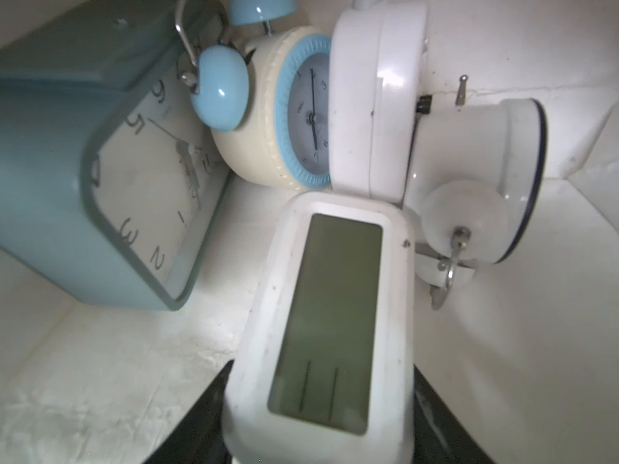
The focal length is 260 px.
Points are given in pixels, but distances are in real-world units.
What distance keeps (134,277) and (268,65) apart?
0.297ft

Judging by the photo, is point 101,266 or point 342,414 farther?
point 101,266

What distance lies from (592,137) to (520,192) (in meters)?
0.102

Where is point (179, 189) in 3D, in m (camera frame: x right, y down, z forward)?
(-0.054, -0.017, 0.112)

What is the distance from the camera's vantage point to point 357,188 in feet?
0.350

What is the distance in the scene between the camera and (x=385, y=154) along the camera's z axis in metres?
0.094

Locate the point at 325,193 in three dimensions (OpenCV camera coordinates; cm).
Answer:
(0.6, -1.3, 9.2)

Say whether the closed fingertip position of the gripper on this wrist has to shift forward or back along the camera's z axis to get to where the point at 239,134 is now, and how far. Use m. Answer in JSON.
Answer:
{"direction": "forward", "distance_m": 0.021}

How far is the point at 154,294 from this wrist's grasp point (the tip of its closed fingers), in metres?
0.070

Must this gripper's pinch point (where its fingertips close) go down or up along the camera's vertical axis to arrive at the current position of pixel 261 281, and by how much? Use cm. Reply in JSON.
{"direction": "up", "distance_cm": 3.6}

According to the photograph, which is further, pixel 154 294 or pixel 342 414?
pixel 154 294

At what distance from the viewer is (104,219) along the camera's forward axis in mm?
77

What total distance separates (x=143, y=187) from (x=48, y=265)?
4.0cm

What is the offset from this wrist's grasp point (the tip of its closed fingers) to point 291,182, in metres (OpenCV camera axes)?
(-0.012, -0.072, 0.029)

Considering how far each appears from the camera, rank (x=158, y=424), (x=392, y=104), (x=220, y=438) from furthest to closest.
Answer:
(x=158, y=424)
(x=392, y=104)
(x=220, y=438)

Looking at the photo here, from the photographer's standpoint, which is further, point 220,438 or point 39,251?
point 39,251

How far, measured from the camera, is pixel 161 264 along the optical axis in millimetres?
105

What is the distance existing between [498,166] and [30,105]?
140 millimetres

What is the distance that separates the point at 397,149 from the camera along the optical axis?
92 millimetres

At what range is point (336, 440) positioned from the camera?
2.41 inches

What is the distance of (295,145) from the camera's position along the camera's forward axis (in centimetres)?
12.4

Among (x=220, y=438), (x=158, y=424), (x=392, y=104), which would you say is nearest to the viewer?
(x=220, y=438)

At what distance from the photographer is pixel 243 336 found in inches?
2.91

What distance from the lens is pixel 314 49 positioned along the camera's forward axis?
4.53 inches

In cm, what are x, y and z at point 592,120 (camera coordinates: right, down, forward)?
(14.7, -5.4, 12.9)

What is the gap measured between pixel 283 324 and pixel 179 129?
85 mm

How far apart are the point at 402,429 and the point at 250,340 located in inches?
1.70
